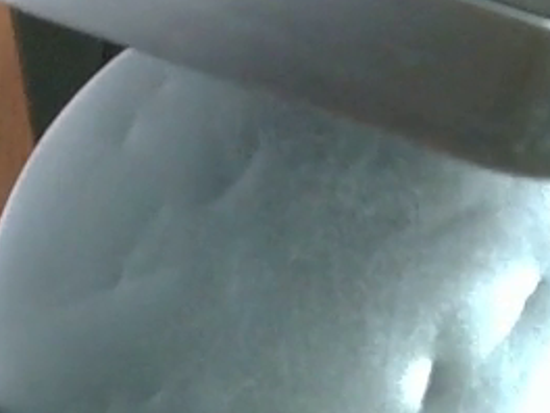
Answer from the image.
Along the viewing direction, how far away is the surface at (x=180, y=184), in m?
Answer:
0.097 m.
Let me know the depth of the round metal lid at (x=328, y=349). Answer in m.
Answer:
0.091 m.
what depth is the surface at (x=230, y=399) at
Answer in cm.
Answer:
9.1 cm.
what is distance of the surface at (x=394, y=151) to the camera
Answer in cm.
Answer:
9.5 cm.
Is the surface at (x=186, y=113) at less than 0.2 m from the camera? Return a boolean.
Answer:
True
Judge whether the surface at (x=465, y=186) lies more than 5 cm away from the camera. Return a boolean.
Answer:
True
